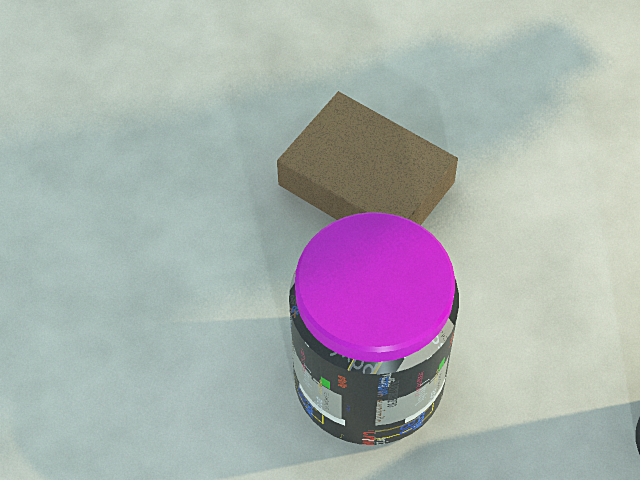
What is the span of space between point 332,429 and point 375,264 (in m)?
0.118

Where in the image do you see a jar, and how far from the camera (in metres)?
(372, 327), 0.624 metres

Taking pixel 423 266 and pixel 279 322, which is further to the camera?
pixel 279 322

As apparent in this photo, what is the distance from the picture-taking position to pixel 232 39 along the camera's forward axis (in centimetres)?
87.9

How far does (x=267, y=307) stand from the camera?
76.8cm

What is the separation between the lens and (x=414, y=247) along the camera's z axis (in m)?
0.648

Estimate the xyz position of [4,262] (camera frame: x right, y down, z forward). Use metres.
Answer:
(-0.199, 0.014, 0.787)

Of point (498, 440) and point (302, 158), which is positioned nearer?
point (498, 440)

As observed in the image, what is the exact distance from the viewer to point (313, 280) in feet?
2.095

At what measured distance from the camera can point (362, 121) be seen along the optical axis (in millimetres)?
804

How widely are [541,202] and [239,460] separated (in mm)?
258

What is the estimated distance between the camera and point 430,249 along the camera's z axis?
0.647 m

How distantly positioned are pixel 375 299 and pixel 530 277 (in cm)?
17.8

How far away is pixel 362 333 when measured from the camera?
623 mm

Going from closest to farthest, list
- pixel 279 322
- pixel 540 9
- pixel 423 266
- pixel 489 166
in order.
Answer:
pixel 423 266, pixel 279 322, pixel 489 166, pixel 540 9

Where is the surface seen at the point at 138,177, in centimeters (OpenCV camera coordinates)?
(-11.9, -4.1, 81.9)

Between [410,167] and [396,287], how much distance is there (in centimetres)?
16.6

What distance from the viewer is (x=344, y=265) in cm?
64.3
